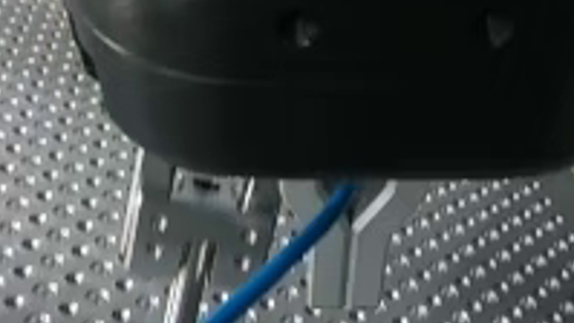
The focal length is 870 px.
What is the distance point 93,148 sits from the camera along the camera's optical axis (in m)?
0.450

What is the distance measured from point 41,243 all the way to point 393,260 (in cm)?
16.4

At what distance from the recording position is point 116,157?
0.452m

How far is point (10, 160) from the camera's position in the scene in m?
0.421

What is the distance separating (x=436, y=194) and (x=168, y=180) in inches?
13.18

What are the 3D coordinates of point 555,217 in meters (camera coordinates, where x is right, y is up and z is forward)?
(0.155, -0.033, 0.507)

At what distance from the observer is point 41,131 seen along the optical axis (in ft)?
1.490

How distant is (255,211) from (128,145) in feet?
0.934

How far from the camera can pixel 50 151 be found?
0.438m

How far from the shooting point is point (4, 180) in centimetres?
40.4

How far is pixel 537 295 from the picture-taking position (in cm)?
42.3

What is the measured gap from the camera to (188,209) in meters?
0.181

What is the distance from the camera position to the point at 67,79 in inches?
20.36

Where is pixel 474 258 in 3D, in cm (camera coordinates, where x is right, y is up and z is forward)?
(9.5, -4.9, 44.2)

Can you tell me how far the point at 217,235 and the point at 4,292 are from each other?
179mm

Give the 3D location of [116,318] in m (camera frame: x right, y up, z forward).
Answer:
(-0.067, -0.061, 0.339)
